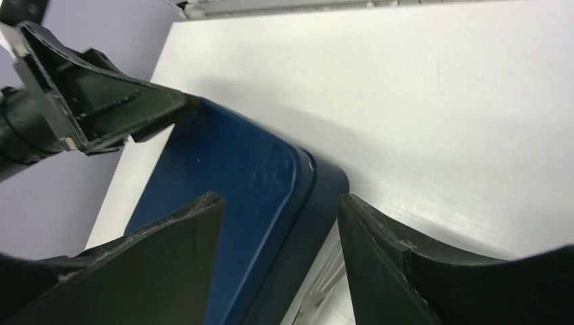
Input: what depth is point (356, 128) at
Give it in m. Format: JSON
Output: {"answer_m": 0.251}
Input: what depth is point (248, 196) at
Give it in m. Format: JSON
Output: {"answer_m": 0.213}
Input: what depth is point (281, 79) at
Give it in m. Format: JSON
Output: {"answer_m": 0.321}
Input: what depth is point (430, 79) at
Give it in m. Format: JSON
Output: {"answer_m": 0.223}
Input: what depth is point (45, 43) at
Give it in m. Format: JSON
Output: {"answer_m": 0.213}
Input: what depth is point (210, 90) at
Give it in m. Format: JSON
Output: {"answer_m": 0.400}
